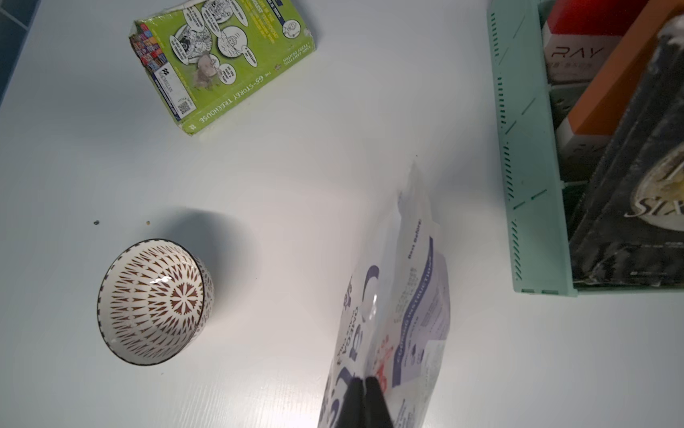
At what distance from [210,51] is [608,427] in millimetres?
574

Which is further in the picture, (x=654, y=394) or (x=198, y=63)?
(x=198, y=63)

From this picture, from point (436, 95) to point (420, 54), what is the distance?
0.187ft

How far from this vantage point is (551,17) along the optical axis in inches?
9.40

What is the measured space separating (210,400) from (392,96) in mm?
394

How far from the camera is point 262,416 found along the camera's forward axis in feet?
0.936

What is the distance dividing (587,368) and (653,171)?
0.198 meters

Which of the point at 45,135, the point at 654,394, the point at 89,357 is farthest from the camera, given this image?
the point at 45,135

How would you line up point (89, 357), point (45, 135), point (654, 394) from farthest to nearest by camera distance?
point (45, 135) → point (89, 357) → point (654, 394)

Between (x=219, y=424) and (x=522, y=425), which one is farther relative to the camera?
(x=219, y=424)

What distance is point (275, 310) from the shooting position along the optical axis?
1.009ft

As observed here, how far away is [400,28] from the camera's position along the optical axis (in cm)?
36.4

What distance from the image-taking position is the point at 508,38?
0.300 metres

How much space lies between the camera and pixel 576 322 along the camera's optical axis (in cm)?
26.0

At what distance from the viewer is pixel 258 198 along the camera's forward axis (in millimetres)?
340

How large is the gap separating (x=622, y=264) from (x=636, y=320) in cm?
8.0

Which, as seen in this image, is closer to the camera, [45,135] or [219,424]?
[219,424]

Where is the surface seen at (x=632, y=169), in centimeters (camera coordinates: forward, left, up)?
(16.5, -18.6, 2.6)

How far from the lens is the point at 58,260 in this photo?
1.183 feet

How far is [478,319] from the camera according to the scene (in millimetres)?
275

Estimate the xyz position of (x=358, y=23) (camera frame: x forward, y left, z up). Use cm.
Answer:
(37.3, -2.3, 23.2)

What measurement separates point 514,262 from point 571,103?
0.492 ft

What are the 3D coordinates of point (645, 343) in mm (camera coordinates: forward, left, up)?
(247, -307, -121)
